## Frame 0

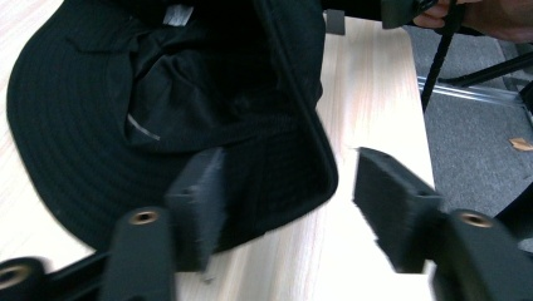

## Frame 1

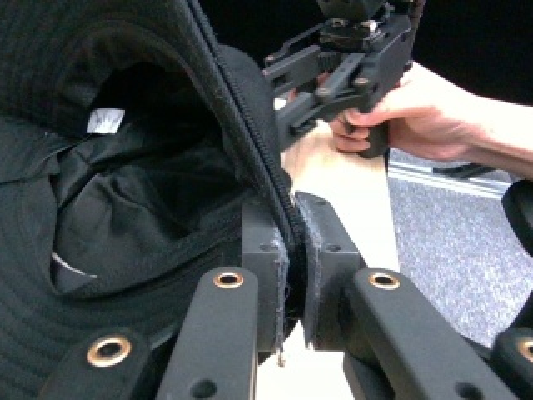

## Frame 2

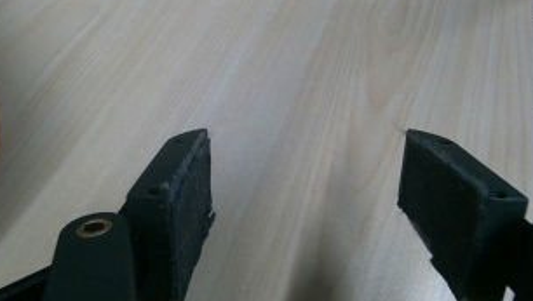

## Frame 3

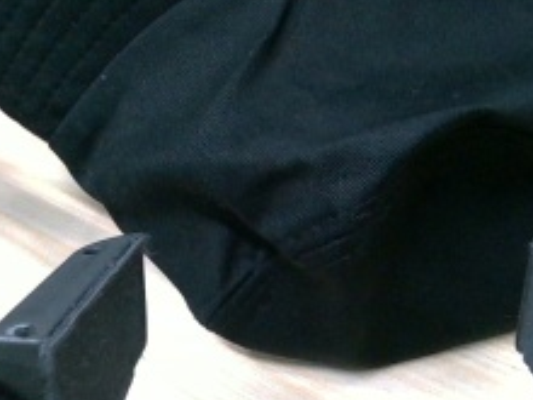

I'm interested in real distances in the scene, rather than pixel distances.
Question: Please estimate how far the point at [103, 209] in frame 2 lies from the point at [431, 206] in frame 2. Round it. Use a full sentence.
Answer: The vector from the point at [103, 209] in frame 2 to the point at [431, 206] in frame 2 has a length of 0.12 metres.

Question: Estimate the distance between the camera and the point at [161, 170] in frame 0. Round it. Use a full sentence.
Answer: The image puts the point at [161, 170] in frame 0 at a depth of 0.19 metres.

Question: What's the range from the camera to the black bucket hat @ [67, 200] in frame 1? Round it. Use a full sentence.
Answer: The depth of the black bucket hat @ [67, 200] in frame 1 is 0.23 metres.

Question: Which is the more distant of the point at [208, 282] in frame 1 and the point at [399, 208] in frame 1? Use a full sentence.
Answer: Seen from the camera, of the point at [208, 282] in frame 1 and the point at [399, 208] in frame 1 the further one is the point at [399, 208] in frame 1.

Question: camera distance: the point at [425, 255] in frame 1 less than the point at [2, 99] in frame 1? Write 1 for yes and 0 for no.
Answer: 0

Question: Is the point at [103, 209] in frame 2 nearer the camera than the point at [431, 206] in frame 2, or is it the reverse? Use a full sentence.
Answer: Out of the point at [103, 209] in frame 2 and the point at [431, 206] in frame 2, closest to the camera is the point at [431, 206] in frame 2.

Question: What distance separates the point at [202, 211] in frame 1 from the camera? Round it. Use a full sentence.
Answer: In camera coordinates, the point at [202, 211] in frame 1 has a depth of 0.24 metres.

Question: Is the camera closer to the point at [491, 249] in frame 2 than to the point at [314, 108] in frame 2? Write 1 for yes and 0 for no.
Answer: 1

